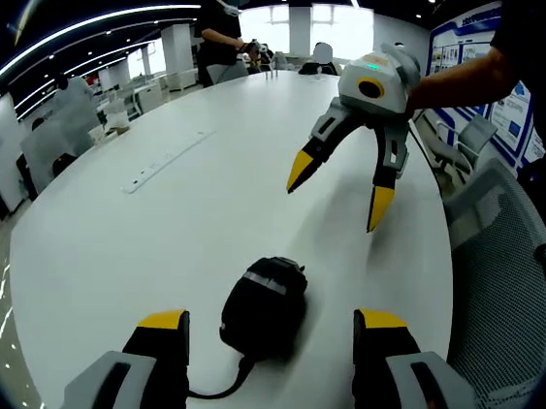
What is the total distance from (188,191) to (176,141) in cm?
25.4

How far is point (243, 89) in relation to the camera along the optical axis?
98.4 centimetres

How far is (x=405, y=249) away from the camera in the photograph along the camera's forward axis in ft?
0.80

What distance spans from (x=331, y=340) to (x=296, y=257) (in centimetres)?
11.0

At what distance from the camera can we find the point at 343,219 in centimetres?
28.9

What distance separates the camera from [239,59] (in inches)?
52.19

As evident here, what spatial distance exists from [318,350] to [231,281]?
0.409 feet

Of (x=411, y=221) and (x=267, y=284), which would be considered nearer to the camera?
(x=267, y=284)

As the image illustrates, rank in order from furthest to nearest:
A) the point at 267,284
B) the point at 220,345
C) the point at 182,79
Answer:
the point at 182,79 → the point at 220,345 → the point at 267,284

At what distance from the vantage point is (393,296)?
0.20 metres

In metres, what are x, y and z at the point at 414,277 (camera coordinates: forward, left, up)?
(0.211, -0.188, -0.094)

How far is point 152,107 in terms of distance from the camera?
8.930ft

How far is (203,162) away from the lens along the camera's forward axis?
41.6 cm

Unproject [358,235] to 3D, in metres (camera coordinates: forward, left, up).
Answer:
(0.267, -0.119, -0.043)

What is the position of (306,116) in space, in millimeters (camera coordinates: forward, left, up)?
(614, -108, 285)

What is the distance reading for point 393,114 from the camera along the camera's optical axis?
7.02 inches

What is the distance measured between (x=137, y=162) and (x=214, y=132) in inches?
9.12

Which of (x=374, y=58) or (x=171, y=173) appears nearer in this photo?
(x=374, y=58)

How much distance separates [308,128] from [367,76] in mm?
399

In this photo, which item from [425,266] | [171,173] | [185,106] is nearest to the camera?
[425,266]

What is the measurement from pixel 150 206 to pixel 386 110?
0.38m

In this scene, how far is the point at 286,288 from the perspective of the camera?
0.436ft

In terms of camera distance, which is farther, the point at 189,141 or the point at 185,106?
the point at 185,106
